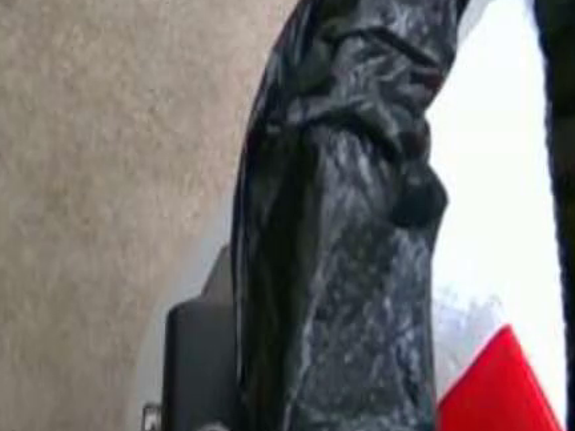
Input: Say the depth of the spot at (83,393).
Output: 0.431 m.
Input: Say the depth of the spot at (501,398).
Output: 0.169 m.
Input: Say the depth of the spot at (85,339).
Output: 0.445 m.
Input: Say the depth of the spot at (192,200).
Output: 0.537 m.
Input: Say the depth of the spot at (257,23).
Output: 0.649 m.
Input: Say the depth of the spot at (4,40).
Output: 0.486 m.
